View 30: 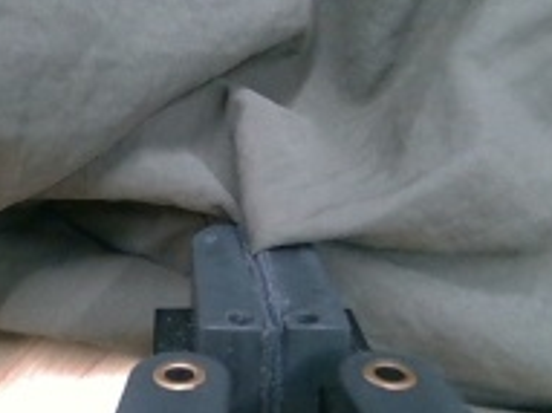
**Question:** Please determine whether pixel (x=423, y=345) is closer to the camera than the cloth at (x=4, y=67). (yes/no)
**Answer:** no

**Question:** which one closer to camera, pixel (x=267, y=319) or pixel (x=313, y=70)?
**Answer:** pixel (x=267, y=319)

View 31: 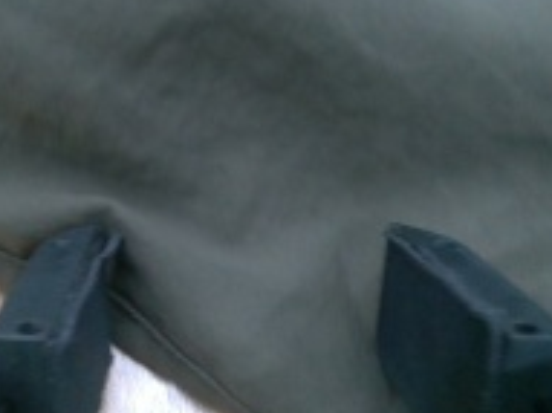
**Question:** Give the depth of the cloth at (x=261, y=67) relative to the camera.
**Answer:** 0.098 metres

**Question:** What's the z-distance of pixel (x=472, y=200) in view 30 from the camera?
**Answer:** 0.092 metres

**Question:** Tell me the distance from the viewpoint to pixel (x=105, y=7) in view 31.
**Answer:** 0.090 metres

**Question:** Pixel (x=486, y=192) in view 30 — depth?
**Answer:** 0.092 metres

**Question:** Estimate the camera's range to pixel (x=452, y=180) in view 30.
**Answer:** 0.091 metres

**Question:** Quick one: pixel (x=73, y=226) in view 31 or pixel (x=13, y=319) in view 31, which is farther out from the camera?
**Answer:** pixel (x=73, y=226) in view 31

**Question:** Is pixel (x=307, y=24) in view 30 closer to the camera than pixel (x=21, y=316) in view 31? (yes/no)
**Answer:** no

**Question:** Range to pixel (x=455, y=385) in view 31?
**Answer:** 0.079 metres

